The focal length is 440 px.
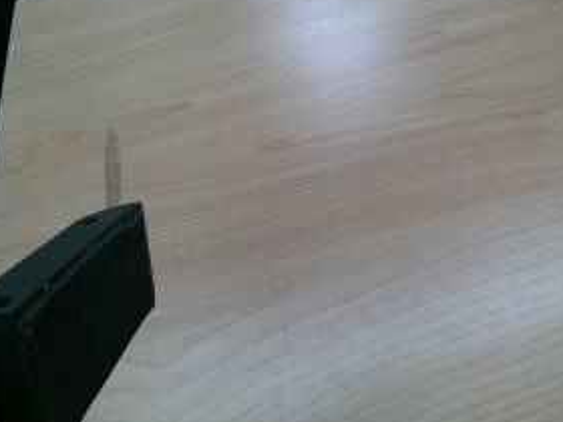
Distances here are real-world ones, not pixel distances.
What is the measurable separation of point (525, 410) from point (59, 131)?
0.313 metres

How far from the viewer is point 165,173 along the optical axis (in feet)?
0.885

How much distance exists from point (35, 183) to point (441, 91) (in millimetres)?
261

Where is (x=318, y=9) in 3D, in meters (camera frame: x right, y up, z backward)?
(0.029, 0.154, -0.330)

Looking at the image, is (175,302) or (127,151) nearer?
(175,302)

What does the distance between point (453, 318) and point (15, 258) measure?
23.7 cm

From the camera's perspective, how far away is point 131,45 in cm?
34.0

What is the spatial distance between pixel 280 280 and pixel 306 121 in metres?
0.106

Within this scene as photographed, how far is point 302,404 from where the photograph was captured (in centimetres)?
19.0

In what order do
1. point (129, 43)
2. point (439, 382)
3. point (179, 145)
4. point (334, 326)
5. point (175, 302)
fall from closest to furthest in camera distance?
point (439, 382), point (334, 326), point (175, 302), point (179, 145), point (129, 43)

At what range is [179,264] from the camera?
23.6cm

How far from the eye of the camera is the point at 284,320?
211 millimetres

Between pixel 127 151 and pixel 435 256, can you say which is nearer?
pixel 435 256

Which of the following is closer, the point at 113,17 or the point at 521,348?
the point at 521,348

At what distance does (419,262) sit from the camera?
0.703 ft

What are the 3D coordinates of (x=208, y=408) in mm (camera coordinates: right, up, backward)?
(-32, -88, -196)

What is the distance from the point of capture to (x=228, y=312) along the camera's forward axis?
0.218 metres

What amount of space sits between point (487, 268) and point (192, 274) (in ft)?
0.493

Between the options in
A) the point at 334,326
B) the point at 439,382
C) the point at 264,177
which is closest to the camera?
the point at 439,382

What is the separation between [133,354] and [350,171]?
148 mm

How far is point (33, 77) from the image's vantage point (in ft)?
1.105

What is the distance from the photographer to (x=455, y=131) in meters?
0.251

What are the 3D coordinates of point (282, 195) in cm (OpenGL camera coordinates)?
(0.1, 0.9, -24.8)
